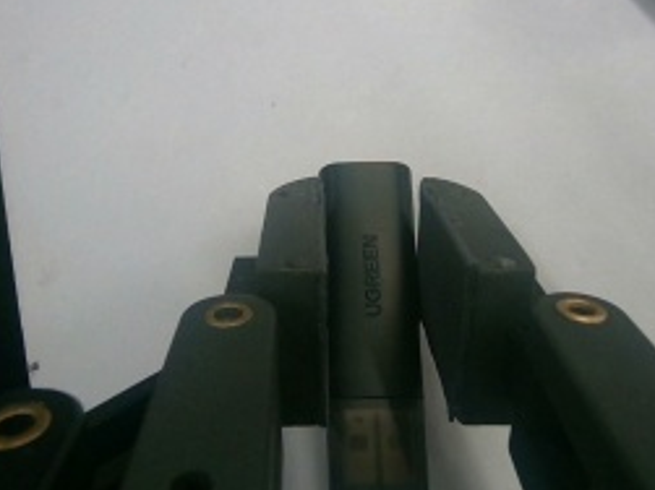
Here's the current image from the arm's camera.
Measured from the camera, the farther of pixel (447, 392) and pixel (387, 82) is pixel (387, 82).
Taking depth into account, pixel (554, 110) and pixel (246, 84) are 0.078 m apart.
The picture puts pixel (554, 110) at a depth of 0.139 m.
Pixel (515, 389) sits 0.077 m from the camera.
